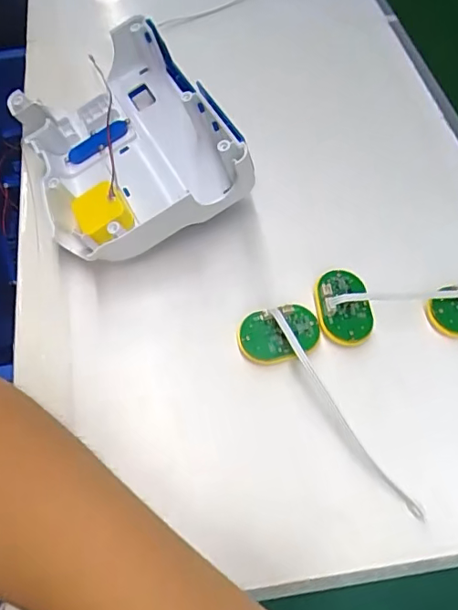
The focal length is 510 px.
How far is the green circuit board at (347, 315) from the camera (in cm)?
34.7
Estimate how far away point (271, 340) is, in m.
0.332
